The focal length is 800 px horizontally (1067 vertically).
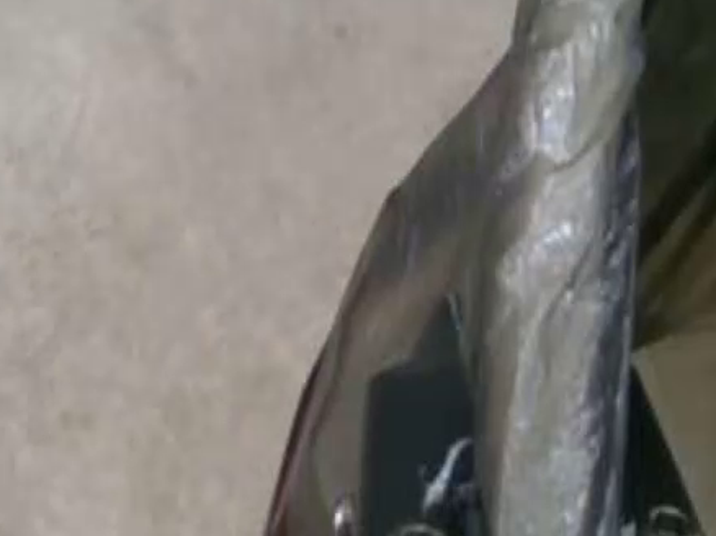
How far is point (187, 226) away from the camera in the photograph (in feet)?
1.263

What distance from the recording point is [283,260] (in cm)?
40.0

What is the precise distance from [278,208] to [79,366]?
0.117 metres

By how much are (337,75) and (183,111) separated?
92 mm

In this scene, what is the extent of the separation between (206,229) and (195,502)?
0.102 m

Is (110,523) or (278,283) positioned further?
(278,283)

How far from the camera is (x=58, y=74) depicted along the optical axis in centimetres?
38.9

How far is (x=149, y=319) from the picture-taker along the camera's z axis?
1.183ft

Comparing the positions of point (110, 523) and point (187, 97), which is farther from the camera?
point (187, 97)

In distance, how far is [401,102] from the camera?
46.6 cm

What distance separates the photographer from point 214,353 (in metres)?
0.368

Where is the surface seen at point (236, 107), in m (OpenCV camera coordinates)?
(-0.063, -0.061, 0.422)

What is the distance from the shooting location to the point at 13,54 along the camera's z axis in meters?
0.385

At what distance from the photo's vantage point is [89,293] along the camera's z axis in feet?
1.162

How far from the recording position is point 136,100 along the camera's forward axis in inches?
15.76

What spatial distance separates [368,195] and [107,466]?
6.96 inches

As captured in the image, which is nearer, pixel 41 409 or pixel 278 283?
pixel 41 409

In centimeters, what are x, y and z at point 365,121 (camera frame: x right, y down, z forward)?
(0.4, -6.0, 45.2)

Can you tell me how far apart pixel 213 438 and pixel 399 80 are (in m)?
0.203

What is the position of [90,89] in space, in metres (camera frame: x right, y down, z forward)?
(-0.128, -0.063, 0.393)

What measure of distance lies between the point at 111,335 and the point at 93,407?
0.026m
